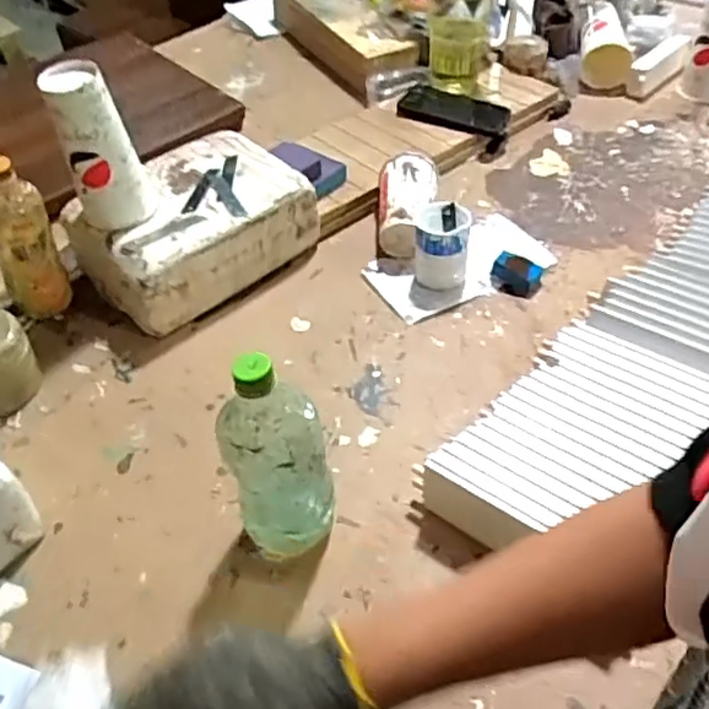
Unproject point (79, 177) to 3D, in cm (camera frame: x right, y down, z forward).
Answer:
(-31.3, -20.2, 82.5)

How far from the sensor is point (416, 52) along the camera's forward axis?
4.413 feet

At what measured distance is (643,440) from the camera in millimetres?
638

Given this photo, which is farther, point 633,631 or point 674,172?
point 674,172

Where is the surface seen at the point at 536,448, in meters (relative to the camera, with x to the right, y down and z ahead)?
(0.159, 0.082, 0.634)

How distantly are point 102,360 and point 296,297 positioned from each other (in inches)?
9.57

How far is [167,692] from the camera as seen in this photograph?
1.213 feet

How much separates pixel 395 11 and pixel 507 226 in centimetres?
58.3

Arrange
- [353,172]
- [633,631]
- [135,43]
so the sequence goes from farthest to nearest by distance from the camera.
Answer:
[135,43], [353,172], [633,631]

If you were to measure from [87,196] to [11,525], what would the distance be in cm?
40.1

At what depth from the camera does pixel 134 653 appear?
0.594 metres

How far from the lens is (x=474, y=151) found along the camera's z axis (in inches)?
45.58

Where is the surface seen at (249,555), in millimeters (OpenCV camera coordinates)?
(-95, 181, 656)

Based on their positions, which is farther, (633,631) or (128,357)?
(128,357)

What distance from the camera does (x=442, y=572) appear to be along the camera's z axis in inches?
24.33

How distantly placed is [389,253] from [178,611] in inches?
21.13

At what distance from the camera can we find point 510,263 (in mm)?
921

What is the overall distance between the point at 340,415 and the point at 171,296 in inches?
9.96

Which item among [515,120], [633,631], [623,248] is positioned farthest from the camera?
[515,120]

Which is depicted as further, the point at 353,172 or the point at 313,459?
the point at 353,172

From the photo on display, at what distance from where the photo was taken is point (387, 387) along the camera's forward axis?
79.4 cm

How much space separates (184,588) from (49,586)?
0.397ft

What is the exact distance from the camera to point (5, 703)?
0.568 meters
